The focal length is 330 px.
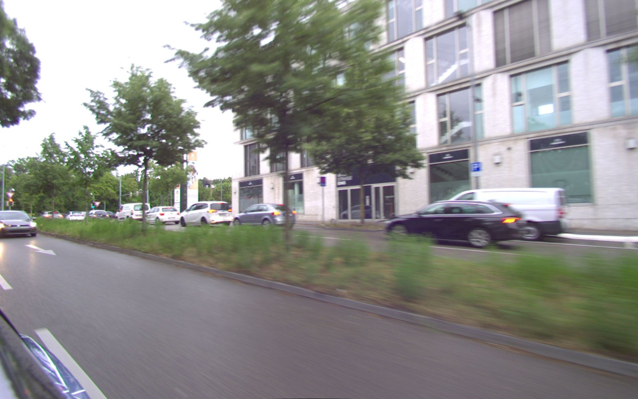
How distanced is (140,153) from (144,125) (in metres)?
1.10

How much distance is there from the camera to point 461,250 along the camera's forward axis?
6.26 m

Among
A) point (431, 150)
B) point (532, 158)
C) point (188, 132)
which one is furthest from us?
point (431, 150)

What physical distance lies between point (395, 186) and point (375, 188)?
13.8ft

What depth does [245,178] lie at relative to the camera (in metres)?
35.0

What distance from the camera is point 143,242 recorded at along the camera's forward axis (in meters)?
11.3

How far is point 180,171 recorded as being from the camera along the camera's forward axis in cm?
3328

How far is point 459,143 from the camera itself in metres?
20.4

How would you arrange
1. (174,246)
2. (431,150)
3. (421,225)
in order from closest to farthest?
(174,246)
(421,225)
(431,150)

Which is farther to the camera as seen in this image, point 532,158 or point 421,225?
point 532,158

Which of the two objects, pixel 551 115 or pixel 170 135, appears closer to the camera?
pixel 170 135

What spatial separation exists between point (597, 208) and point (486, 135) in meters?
6.41

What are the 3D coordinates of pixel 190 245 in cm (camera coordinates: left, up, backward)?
(370, -139, -994)

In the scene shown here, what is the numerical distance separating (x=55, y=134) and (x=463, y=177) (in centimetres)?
3082

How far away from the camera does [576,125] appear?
16626 mm

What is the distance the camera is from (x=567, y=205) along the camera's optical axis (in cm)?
1123

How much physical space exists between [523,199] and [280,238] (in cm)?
885

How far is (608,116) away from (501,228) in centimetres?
1163

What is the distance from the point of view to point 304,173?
95.8 ft

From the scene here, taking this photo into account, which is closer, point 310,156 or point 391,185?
point 310,156

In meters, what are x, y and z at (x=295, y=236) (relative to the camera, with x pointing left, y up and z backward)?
(0.47, -0.93, -8.26)

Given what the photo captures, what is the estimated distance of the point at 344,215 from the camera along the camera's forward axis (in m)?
29.7

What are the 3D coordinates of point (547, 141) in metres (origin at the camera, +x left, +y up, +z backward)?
(-12.26, 2.89, -17.41)
